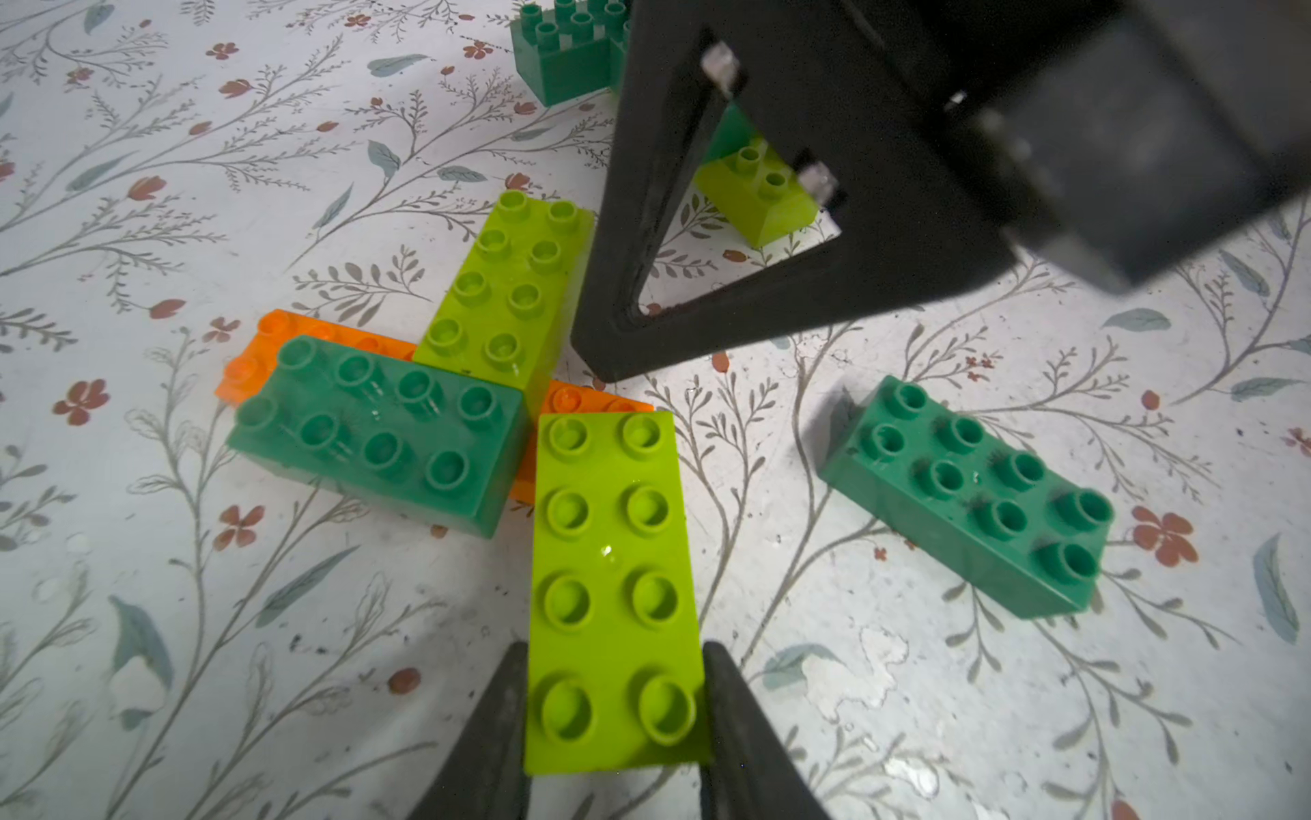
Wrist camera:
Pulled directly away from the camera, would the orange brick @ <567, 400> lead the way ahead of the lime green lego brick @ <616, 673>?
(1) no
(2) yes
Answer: (2)
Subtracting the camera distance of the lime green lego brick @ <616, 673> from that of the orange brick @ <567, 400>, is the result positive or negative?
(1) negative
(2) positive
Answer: (2)
